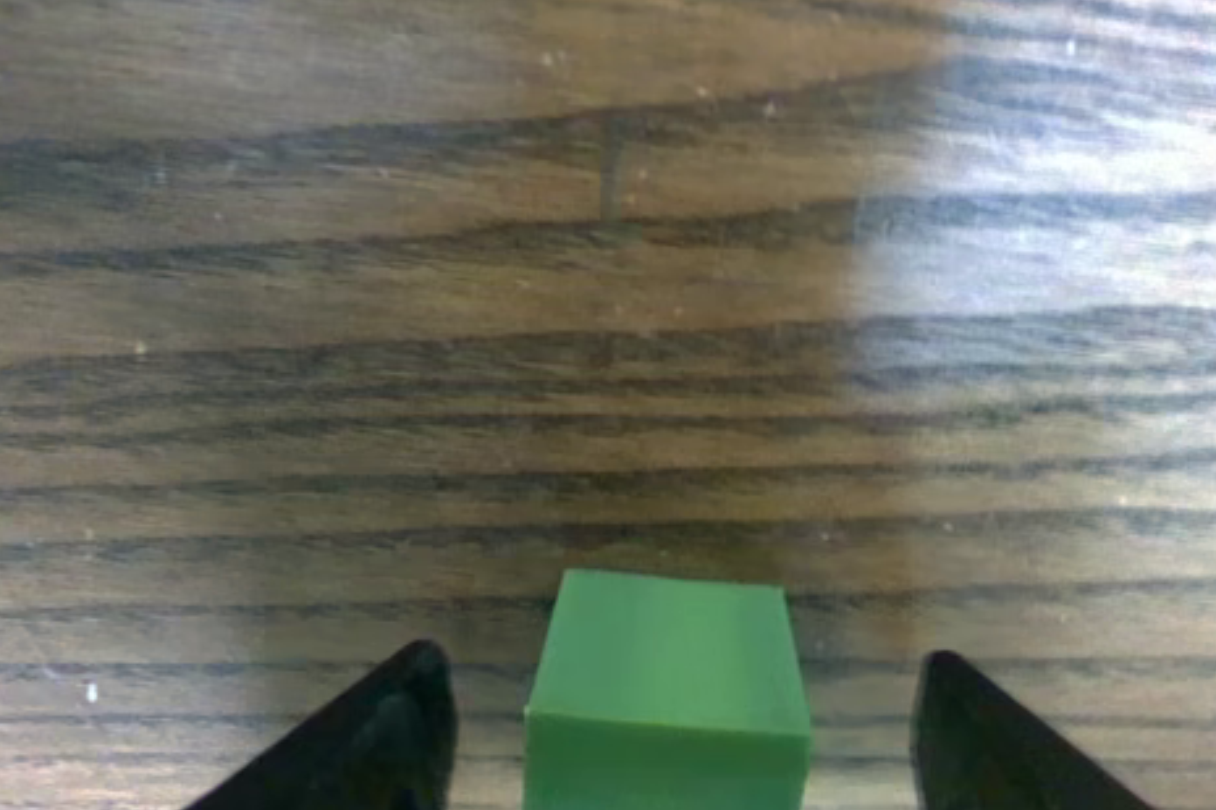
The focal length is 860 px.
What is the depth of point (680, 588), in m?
0.098
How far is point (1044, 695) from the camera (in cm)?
10.6
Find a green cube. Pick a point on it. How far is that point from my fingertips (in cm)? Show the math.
Where the fingertips would meet: pixel (682, 694), depth ≈ 9.9 cm
Green cube: pixel (669, 722), depth ≈ 7.7 cm
Forward = object depth - fingertip depth = 7.7 - 9.9 = -2.2 cm
Right of the fingertips ≈ -0.1 cm
Down from the fingertips ≈ -0.4 cm
Straight-line distance = sqrt(forward^2 + right^2 + down^2) = sqrt((-2.2)^2 + (-0.1)^2 + (-0.4)^2) = 2.2 cm
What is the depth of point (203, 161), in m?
0.085
